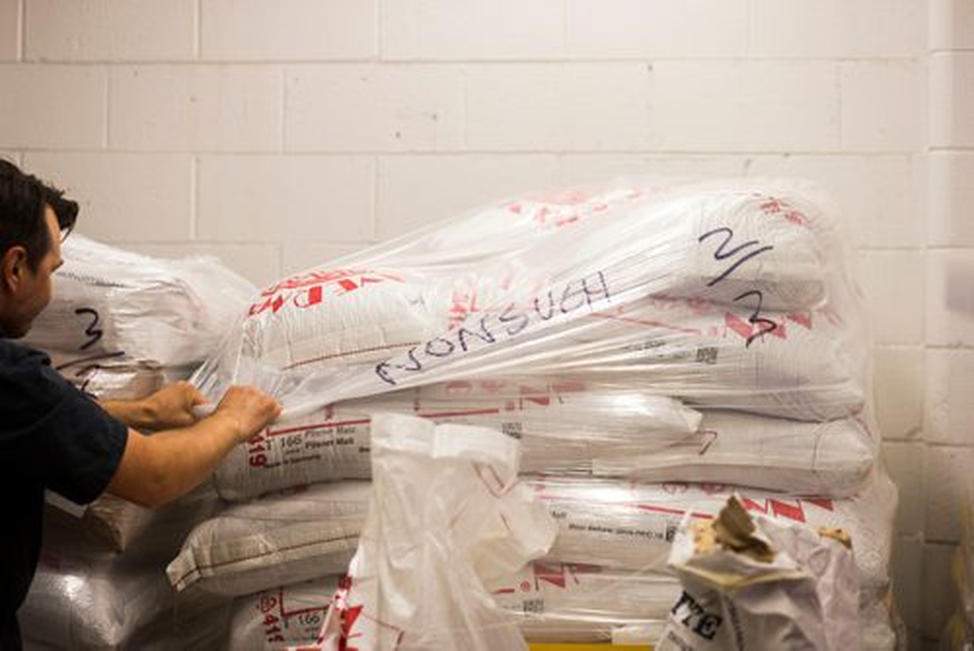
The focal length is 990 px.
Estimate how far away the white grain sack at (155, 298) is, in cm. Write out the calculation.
Endpoints: (53, 280), (245, 313)
Physical size ≈ 30.9 cm
Size in the image = √((245 − 53)² + (313 − 280)²) = 195 px
Distance = focal length × physical size / size in the image = 990 × 30.9 / 195 = 156.9 cm
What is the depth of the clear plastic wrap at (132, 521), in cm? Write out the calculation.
Endpoints: (44, 519), (221, 507)
Physical size ≈ 28.2 cm
Size in the image = √((221 − 44)² + (519 − 507)²) = 177 px
Distance = focal length × physical size / size in the image = 990 × 28.2 / 177 = 157.7 cm
